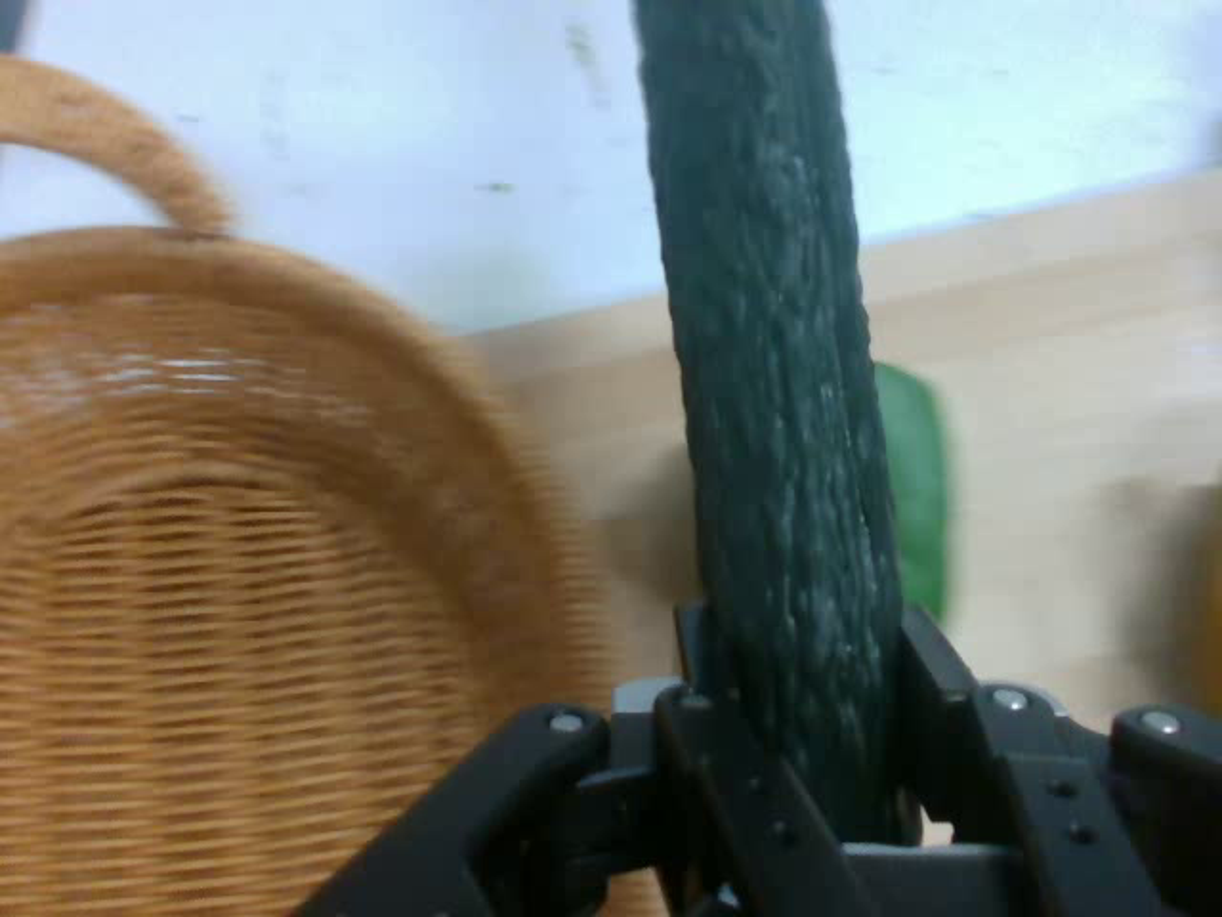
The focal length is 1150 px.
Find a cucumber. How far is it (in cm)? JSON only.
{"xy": [774, 365], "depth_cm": 15.6}
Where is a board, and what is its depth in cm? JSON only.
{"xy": [1070, 308], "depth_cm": 35.2}
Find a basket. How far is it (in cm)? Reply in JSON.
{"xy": [231, 575], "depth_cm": 34.2}
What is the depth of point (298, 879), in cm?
31.5
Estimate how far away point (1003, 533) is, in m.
0.33
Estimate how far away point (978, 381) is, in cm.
34.8
